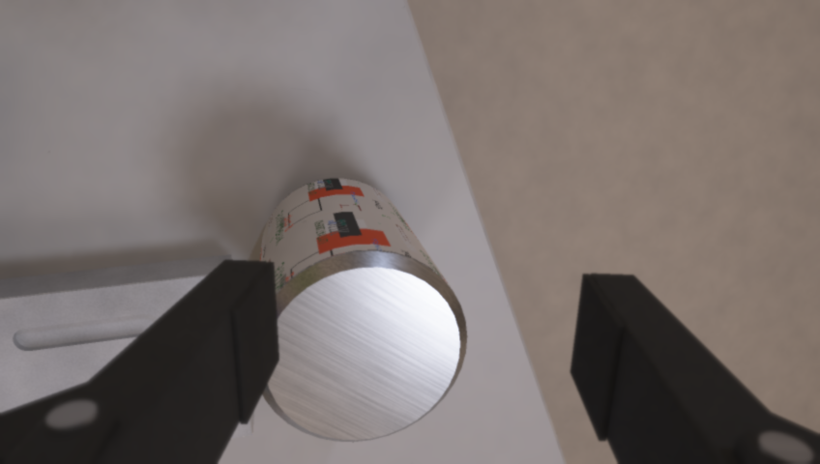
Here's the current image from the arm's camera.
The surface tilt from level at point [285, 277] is 89 deg.
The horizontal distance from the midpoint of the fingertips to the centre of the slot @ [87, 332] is 5.5 inches.
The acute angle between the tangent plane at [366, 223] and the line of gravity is 0 deg.
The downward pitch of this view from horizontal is 67 deg.
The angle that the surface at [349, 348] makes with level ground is 0 deg.
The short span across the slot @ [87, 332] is 0.4 inches.
